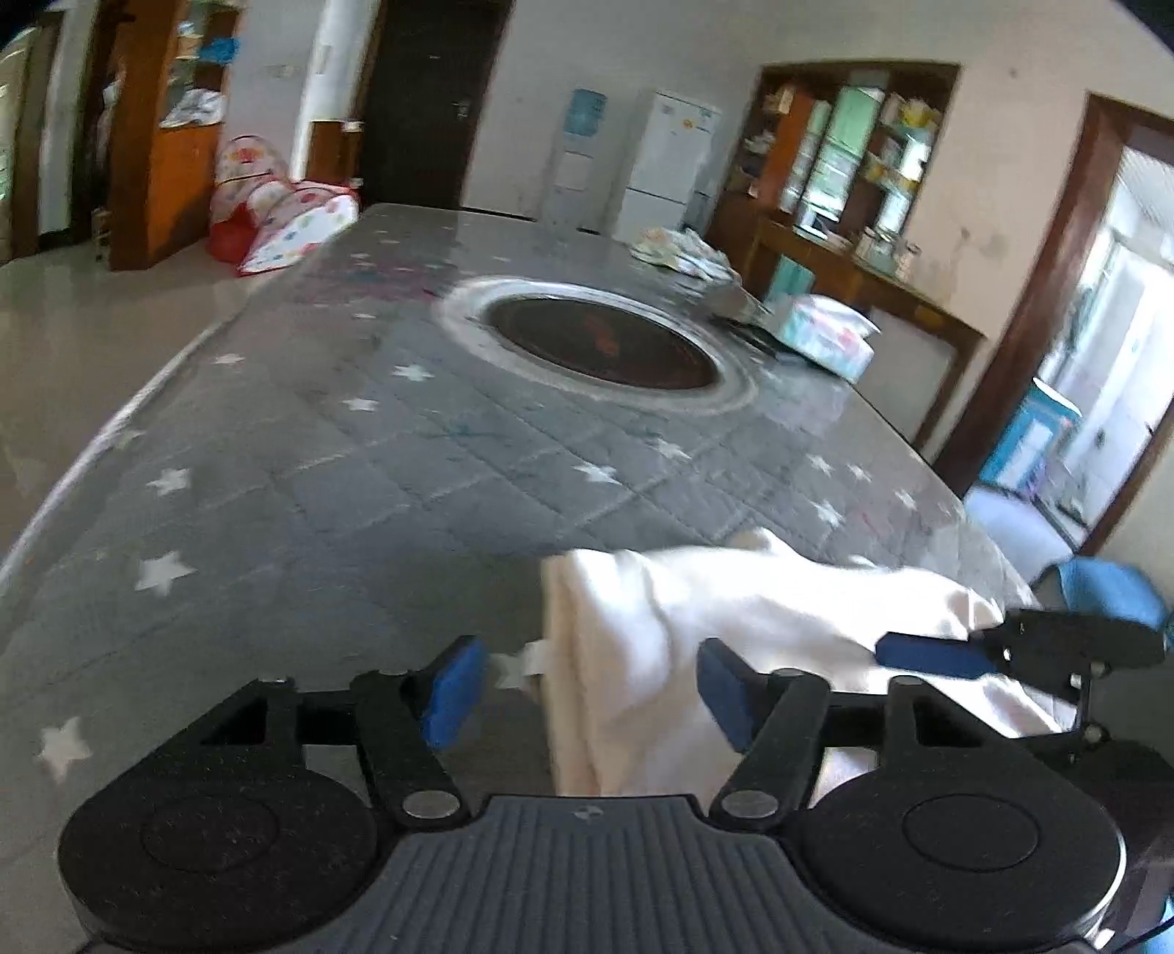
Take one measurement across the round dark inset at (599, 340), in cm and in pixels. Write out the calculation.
Real size ≈ 23.4 cm
Edges: (490, 306), (718, 378)
Size in pixels = sqrt((718 - 490)^2 + (378 - 306)^2) = 239 px
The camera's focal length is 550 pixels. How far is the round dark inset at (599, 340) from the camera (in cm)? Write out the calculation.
Distance = focal length * real size / size in pixels = 550 * 23.4 / 239 = 53.8 cm
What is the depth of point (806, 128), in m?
3.06
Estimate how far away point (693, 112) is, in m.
3.10
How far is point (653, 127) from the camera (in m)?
3.15
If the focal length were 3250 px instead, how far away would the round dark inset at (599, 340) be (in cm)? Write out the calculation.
Distance = focal length * real size / size in pixels = 3250 * 23.4 / 239 = 318.2 cm
